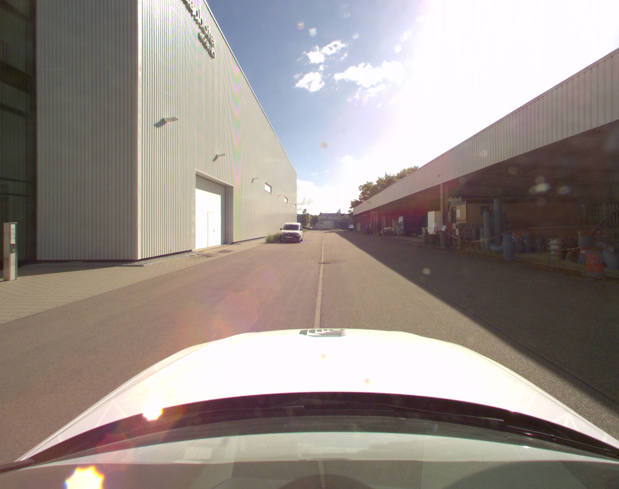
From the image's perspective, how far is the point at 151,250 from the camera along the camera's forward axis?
11.5 m

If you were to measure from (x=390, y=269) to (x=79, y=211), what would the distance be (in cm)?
1158

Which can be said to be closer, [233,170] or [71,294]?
[71,294]

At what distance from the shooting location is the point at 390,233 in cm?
3296

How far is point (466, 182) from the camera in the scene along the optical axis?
80.8 ft

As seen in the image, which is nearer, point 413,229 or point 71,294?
point 71,294

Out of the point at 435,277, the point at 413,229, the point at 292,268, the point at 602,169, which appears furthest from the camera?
the point at 413,229

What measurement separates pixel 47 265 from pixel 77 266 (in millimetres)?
1283

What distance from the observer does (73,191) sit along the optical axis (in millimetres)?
10604

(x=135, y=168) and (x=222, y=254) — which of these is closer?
(x=135, y=168)

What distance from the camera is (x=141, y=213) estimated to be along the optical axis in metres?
10.7

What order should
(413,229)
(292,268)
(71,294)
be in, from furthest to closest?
(413,229) → (292,268) → (71,294)

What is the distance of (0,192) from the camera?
35.4 ft

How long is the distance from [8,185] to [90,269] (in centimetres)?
523

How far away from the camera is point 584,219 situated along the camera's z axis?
18.6m

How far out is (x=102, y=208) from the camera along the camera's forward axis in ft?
34.7

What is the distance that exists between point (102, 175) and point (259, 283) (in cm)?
790

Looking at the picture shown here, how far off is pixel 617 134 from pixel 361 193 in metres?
67.3

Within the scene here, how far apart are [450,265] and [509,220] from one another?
9.07 meters

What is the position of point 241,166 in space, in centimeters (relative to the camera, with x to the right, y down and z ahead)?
(-567, -646, 2314)

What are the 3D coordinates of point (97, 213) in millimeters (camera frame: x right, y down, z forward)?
(-7910, -1156, 10623)

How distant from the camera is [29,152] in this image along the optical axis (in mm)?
10493

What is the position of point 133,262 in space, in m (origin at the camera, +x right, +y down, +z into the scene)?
(-6.53, 0.64, 10.66)
